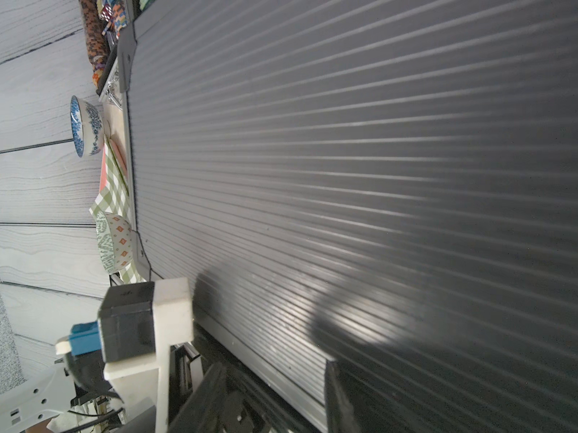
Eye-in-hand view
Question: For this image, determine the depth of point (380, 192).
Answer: 2.9 inches

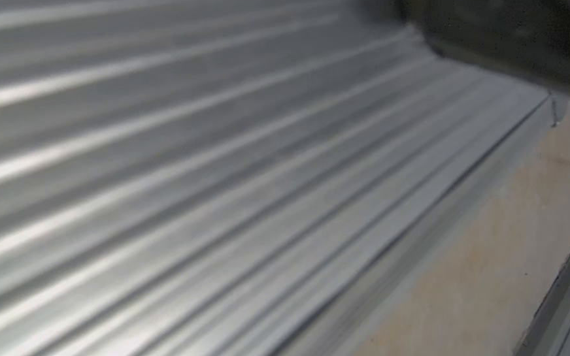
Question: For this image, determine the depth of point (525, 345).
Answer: 14.1 inches

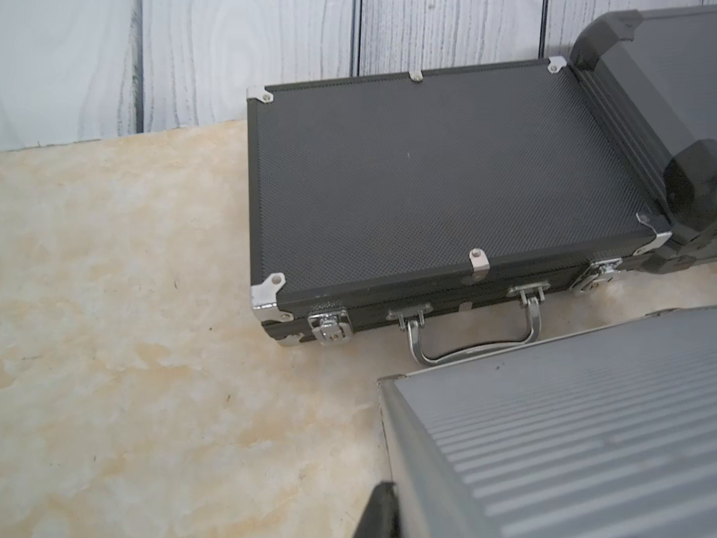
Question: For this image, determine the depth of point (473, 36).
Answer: 14.7 inches

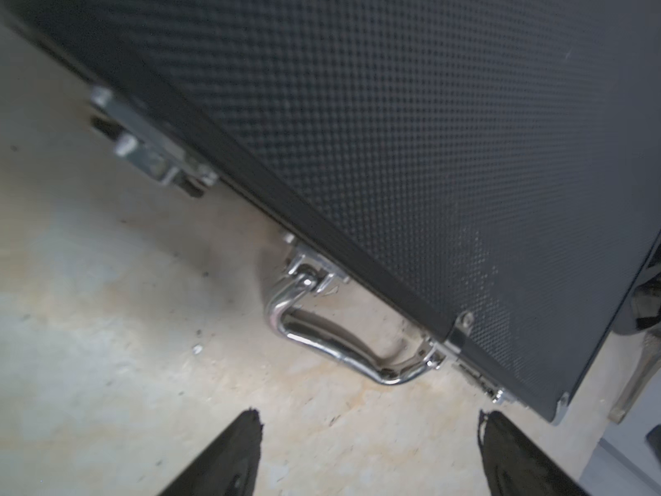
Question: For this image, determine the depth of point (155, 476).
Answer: 5.0 inches

